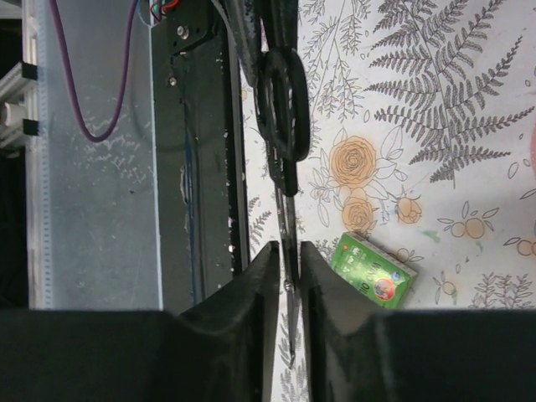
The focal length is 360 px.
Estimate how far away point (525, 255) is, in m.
0.212
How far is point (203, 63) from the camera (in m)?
0.384
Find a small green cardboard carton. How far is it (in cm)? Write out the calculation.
Position in the image: (380, 276)
Opposite edges: (336, 249), (405, 293)
Size in pixels = sqrt((405 - 336)^2 + (293 - 249)^2) = 82 px
Physical size: about 5.7 cm
Distance = focal length * physical size / size in pixels = 360 * 5.7 / 82 = 25.0 cm
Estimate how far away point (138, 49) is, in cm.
46.2
